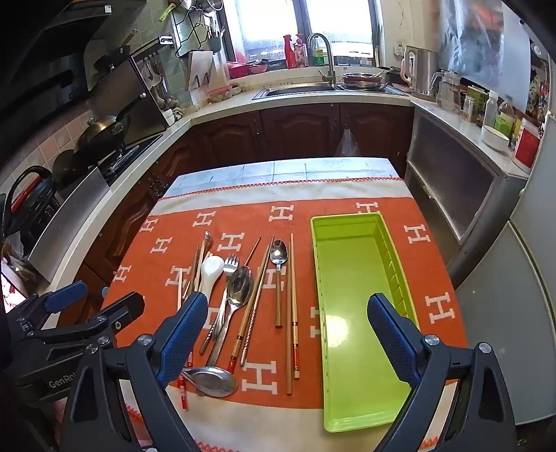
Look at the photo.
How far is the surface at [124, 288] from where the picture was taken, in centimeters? 33.8 cm
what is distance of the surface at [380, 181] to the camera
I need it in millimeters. 462 mm
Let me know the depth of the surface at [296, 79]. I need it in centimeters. 114.1 cm
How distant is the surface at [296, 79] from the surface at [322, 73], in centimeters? 19.0 cm
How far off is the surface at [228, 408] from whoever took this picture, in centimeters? 19.5 cm
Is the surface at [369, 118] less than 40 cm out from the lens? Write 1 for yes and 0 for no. 0
